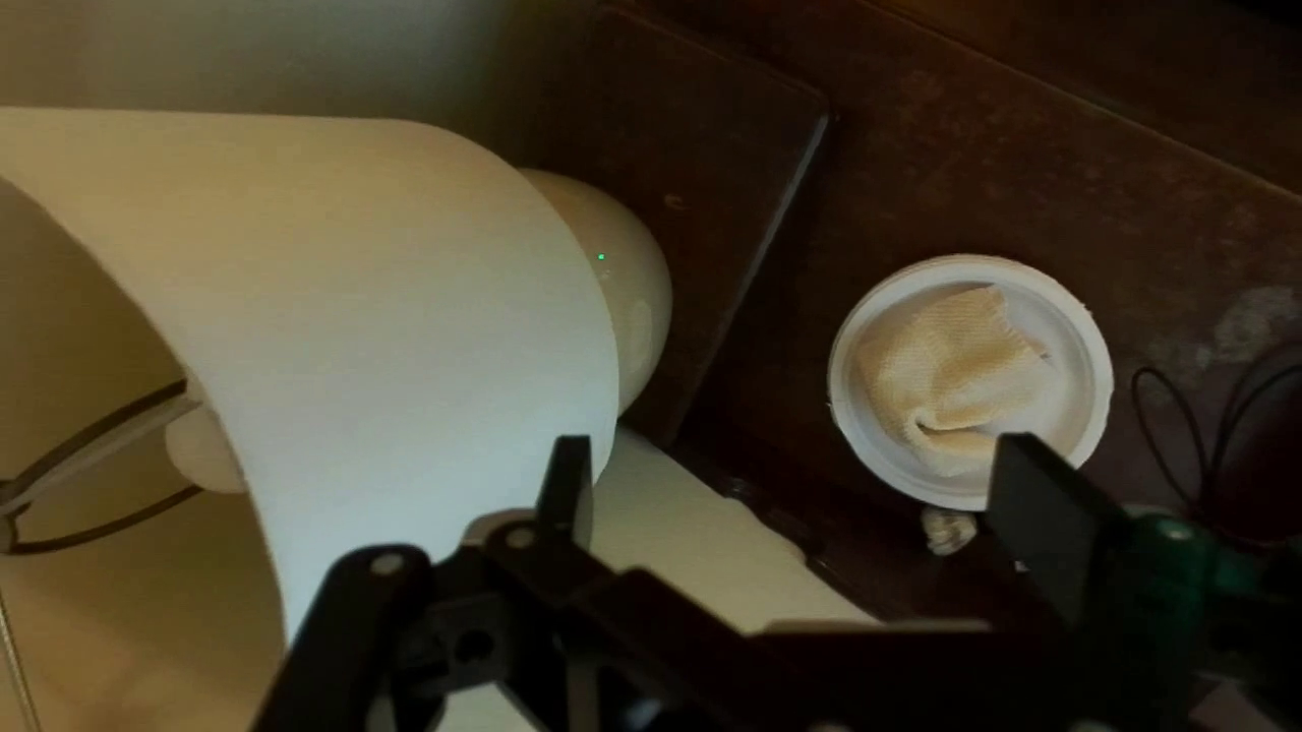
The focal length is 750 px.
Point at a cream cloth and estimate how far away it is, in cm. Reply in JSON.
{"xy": [956, 372], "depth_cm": 71.0}
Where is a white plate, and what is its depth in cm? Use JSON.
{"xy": [1051, 316], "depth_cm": 68.7}
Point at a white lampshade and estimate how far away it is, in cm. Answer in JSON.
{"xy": [350, 267], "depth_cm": 26.2}
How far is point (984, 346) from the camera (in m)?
0.699
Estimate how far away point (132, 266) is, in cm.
19.7
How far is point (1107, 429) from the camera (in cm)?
72.6
